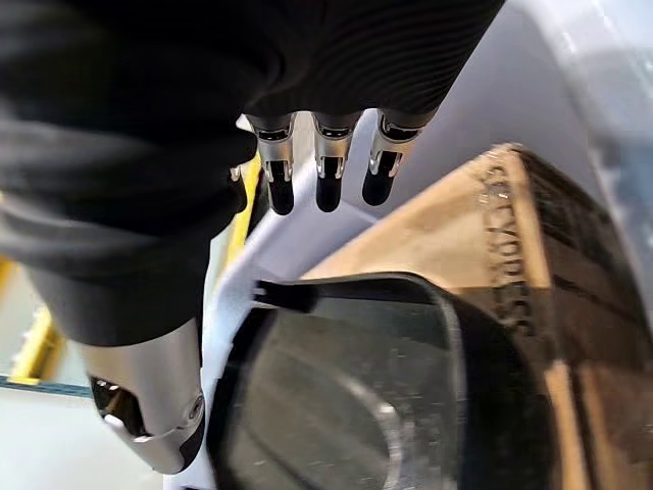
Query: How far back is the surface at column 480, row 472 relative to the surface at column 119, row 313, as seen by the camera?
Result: 0.031m.
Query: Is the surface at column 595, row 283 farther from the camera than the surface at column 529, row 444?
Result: Yes.
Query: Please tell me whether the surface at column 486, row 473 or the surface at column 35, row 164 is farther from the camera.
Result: The surface at column 486, row 473.
